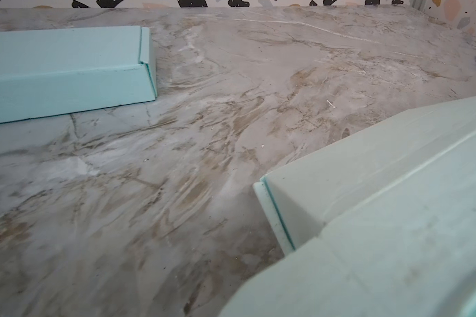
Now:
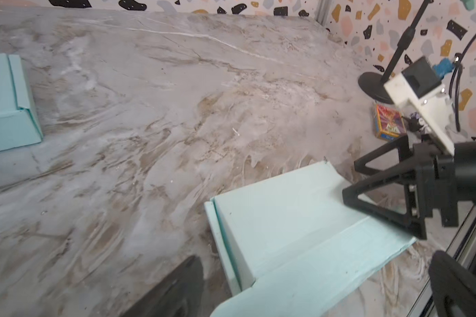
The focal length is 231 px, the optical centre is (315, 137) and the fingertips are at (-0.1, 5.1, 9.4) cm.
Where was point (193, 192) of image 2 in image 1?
[284, 160]
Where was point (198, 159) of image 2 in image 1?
[290, 127]
